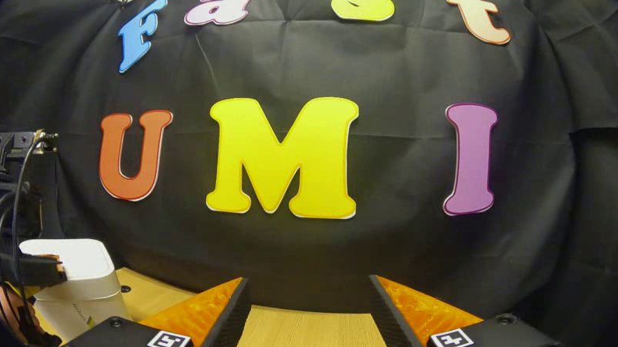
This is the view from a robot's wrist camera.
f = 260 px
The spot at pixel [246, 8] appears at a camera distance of 59 cm.
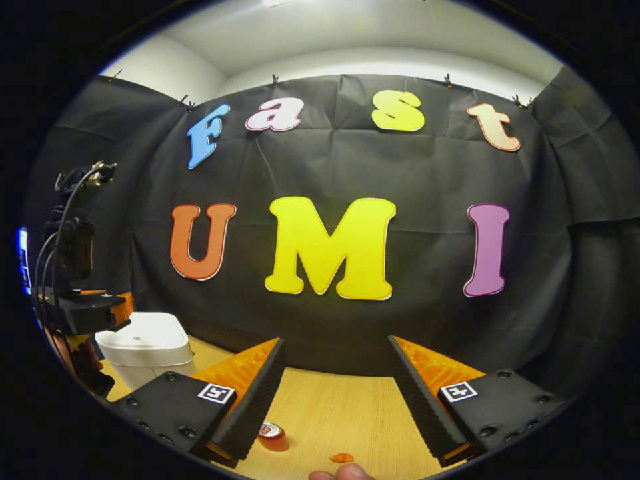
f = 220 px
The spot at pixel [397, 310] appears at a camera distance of 52 cm.
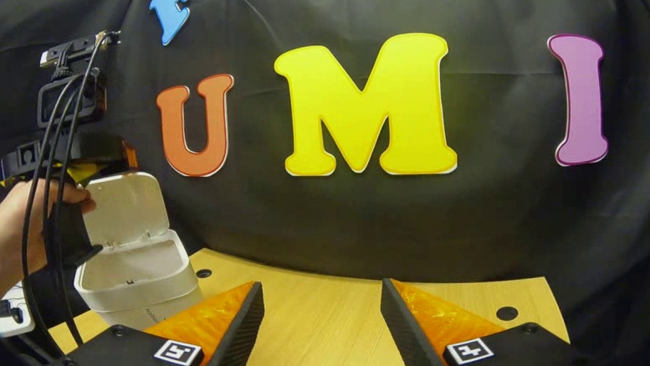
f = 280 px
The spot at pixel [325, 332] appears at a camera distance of 50 cm.
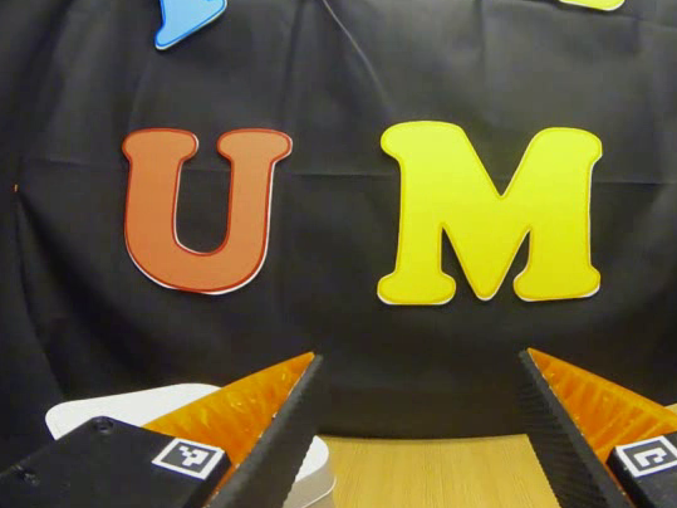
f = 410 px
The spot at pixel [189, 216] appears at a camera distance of 63 cm.
